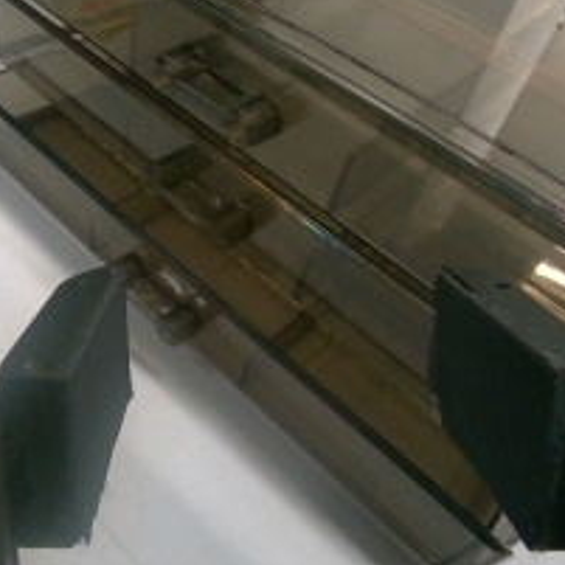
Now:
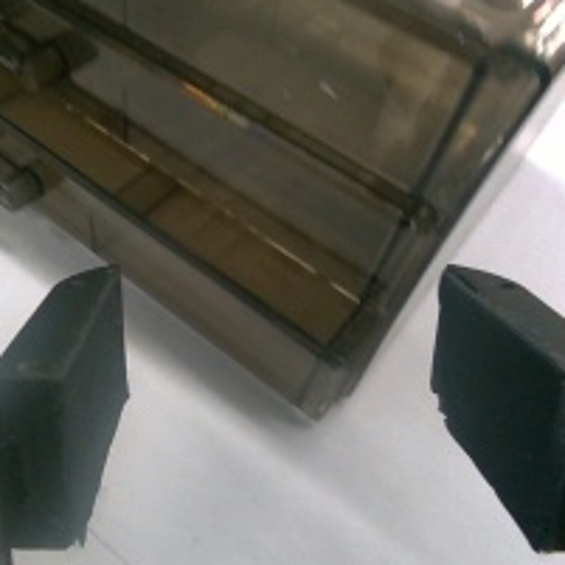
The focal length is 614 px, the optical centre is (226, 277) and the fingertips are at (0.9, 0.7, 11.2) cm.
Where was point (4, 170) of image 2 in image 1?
[165, 304]
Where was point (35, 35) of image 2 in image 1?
[222, 194]
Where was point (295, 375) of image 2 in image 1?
[433, 537]
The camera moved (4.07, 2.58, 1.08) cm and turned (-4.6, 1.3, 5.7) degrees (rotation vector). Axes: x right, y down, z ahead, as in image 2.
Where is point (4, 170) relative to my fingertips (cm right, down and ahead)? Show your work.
Match in image 1: (165, 304)
Lens distortion: small
Without the rotation = (165, 304) rotated by (4.6, -1.3, -5.7) degrees = (151, 261)
Parallax in x = 151 - 4 = 147 px
Pixels from centre = 151 - 226 = -75 px
Depth = (focal length × move right - pixels from centre × move ahead) / parallax = (614 × 4.07 - (-75) × 1.08) / 147 = (2498.98 - (-81)) / 147 = 2579.98 / 147 = 17.6 cm
Right of the camera = (x - centre x) × depth / focal length = (4 - 226) × 17.6 / 614 = -6.4 cm
Down from the camera = (y - centre y) × depth / focal length = (170 - 277) × 17.6 / 614 = -3.1 cm
From the fingertips = (right, down, depth) - fingertips = (-6.4, -3.1, 17.6) - (0.9, 0.7, 11.2) = (-7.3, -3.8, 6.4) cm
Between the fingers? no
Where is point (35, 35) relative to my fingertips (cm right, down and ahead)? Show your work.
Match in image 1: (222, 194)
Lens distortion: small
Without the rotation = (222, 194) rotated by (4.6, -1.3, -5.7) degrees = (197, 145)
Parallax in x = 197 - 35 = 162 px
Pixels from centre = 197 - 226 = -29 px
Depth = (focal length × move right - pixels from centre × move ahead) / parallax = (614 × 4.07 - (-29) × 1.08) / 162 = (2498.98 - (-31.32)) / 162 = 2530.3 / 162 = 15.6 cm
Right of the camera = (x - centre x) × depth / focal length = (35 - 226) × 15.6 / 614 = -4.9 cm
Down from the camera = (y - centre y) × depth / focal length = (35 - 277) × 15.6 / 614 = -6.1 cm
From the fingertips = (right, down, depth) - fingertips = (-4.9, -6.1, 15.6) - (0.9, 0.7, 11.2) = (-5.8, -6.8, 4.4) cm
Between the fingers? no
